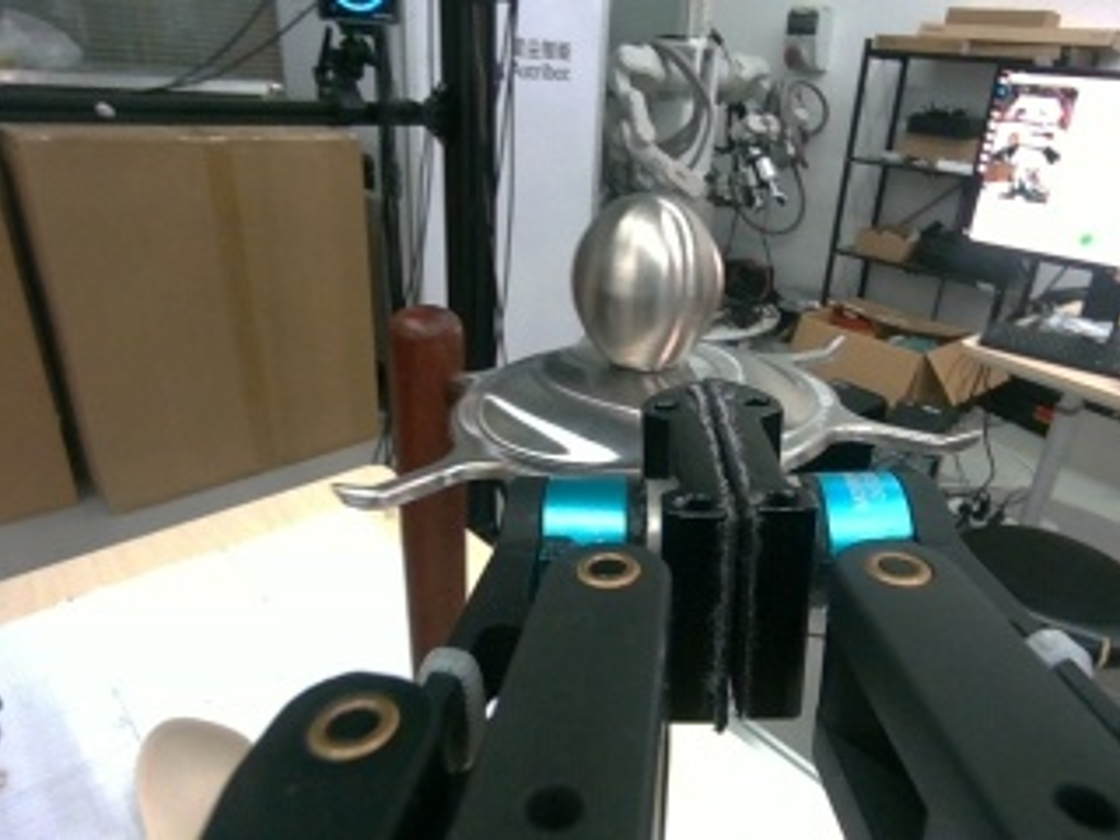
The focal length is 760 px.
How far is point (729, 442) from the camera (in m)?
0.095
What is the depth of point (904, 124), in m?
3.183
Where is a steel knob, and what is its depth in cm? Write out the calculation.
Location: (645, 257)
Opposite edges: (647, 194), (647, 369)
Size in pixels = 369 − 194 = 175 px
Physical size ≈ 3.4 cm
Distance = focal length × physical size / size in pixels = 760 × 3.4 / 175 = 14.8 cm
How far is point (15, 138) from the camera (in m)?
1.553
